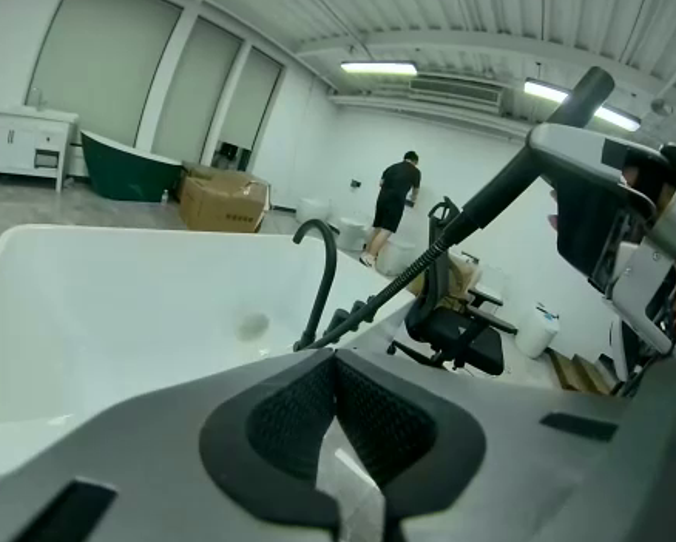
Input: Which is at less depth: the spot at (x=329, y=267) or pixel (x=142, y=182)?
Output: Should be the spot at (x=329, y=267).
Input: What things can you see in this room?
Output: Bathtubs, a cardboard box, an office chair, a person, ceiling lights.
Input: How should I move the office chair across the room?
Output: Roll it gently on its base.
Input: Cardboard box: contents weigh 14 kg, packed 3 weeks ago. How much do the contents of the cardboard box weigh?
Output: The contents of the cardboard box weigh 14 kg.
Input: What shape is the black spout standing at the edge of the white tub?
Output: It is curved over at the top like a hook.
